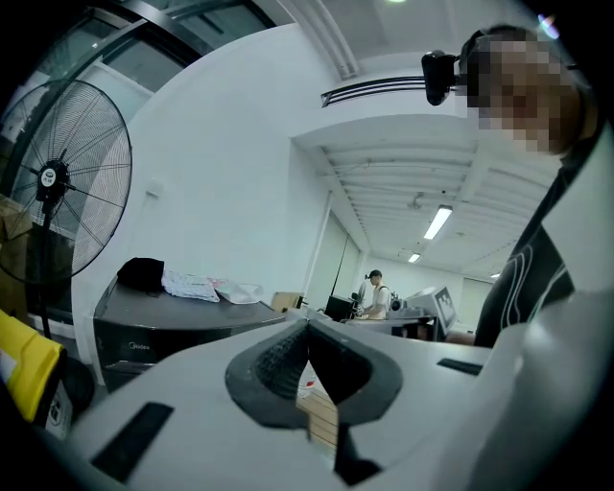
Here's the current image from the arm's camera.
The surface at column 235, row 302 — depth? 52.3 cm.
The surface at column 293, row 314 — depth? 173.8 cm.
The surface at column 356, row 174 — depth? 208.9 cm.
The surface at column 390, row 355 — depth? 5.0 cm.
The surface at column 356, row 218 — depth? 354.0 cm.
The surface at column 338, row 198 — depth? 269.6 cm.
